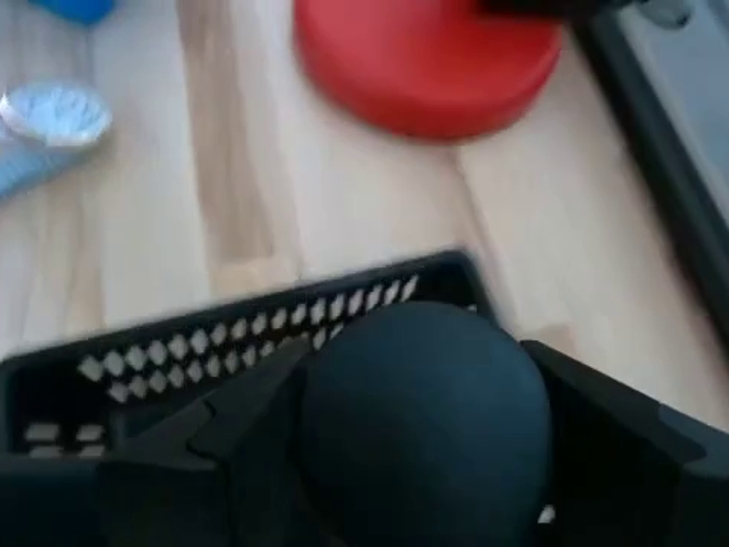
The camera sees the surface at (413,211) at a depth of 24.1 cm.
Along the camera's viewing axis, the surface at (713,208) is 24.2 cm out.
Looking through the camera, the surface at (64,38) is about 25.6 cm away.
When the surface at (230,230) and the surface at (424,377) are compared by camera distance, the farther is the surface at (230,230).
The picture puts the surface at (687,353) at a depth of 22.9 cm.
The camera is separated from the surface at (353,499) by 7.8 cm.
